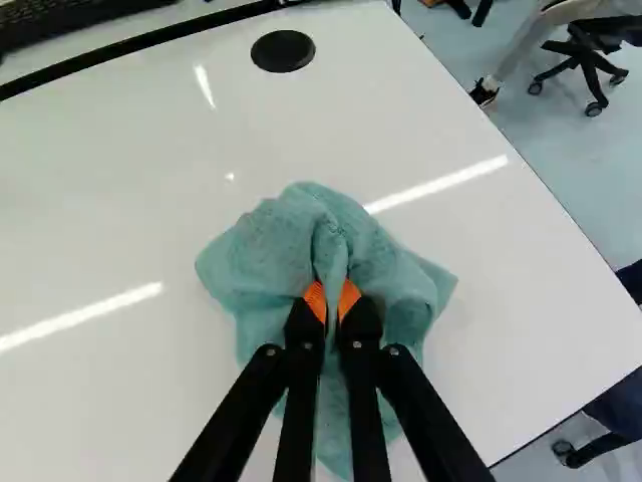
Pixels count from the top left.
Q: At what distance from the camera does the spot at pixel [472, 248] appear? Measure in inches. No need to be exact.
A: 9 in.
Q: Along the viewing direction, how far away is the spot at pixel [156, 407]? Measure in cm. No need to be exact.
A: 18 cm.
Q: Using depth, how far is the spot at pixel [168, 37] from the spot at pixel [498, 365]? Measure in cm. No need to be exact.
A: 57 cm.
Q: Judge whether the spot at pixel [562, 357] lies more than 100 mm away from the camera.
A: Yes.
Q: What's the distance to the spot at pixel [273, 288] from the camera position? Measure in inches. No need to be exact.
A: 7 in.
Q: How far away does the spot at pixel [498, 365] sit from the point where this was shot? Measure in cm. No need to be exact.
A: 19 cm.
